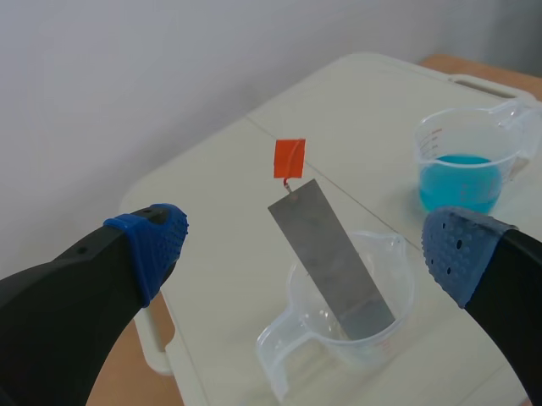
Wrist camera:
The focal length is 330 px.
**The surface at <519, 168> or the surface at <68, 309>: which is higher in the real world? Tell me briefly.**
The surface at <68, 309> is higher.

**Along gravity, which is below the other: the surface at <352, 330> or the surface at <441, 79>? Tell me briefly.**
The surface at <441, 79> is lower.

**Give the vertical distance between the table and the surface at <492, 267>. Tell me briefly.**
Its height is 22.5 cm.

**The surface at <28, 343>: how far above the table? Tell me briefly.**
Its height is 26.3 cm.

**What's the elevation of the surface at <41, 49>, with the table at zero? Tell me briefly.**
Its height is 20.8 cm.

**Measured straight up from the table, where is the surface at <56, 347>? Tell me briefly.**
Its height is 25.6 cm.

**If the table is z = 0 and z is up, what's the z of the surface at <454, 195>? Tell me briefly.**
It's 4.4 cm up.

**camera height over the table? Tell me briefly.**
It's 30.9 cm up.

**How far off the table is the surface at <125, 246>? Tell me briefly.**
Its height is 25.1 cm.

